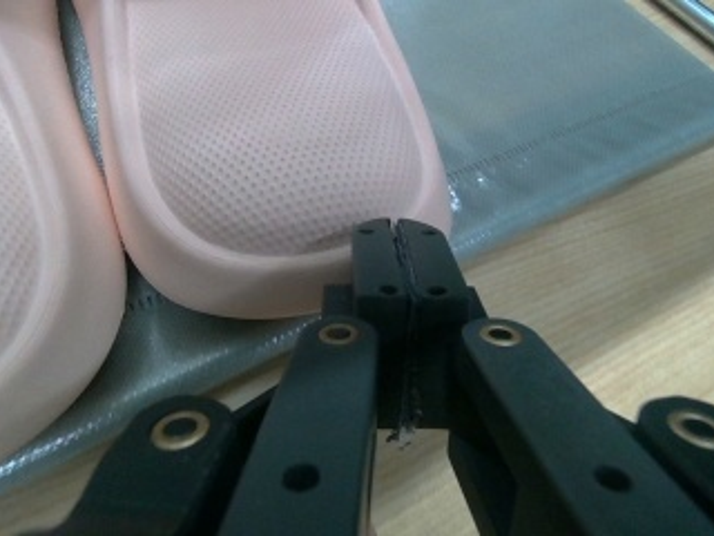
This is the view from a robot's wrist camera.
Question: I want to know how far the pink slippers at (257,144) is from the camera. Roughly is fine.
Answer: 0.12 meters.

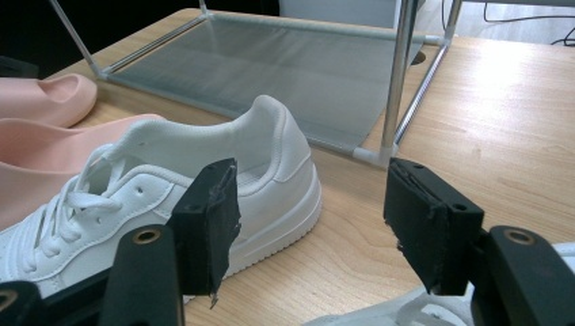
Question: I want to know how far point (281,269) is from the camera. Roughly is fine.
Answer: 0.22 meters.

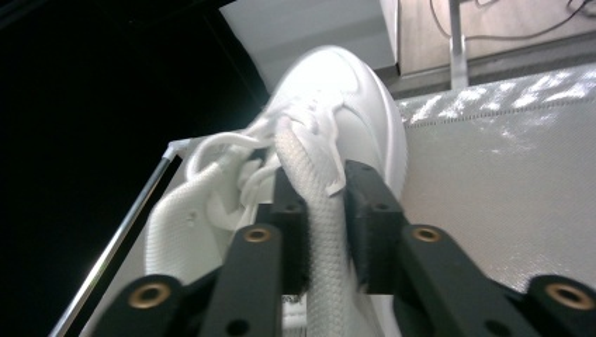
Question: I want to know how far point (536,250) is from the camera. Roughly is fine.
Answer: 0.14 meters.

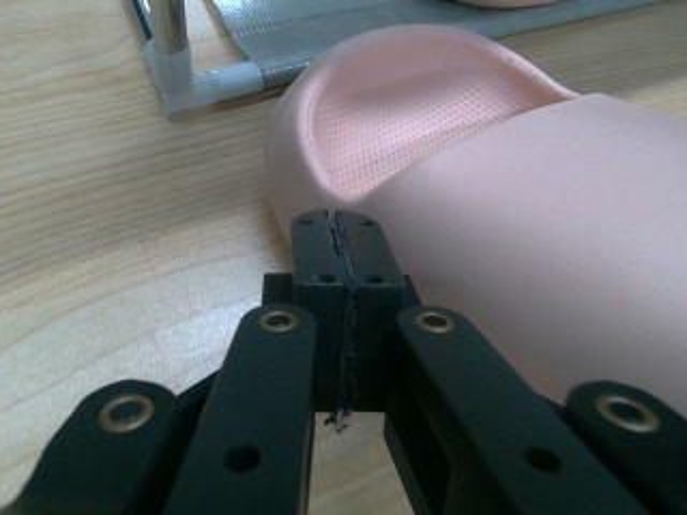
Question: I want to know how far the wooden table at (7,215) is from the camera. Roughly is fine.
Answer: 0.13 meters.

